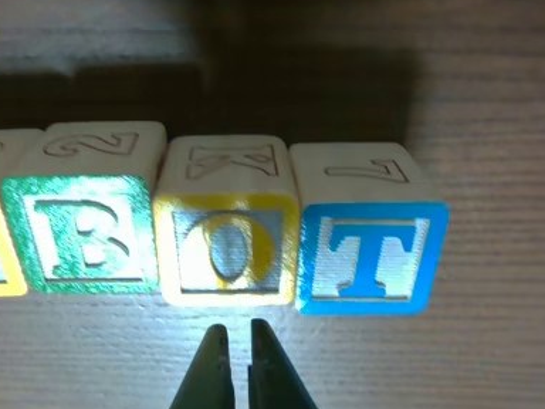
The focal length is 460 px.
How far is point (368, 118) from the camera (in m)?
0.115
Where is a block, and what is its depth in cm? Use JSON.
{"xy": [373, 206], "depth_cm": 9.2}
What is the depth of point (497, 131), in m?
0.116
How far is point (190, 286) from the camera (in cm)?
10.2
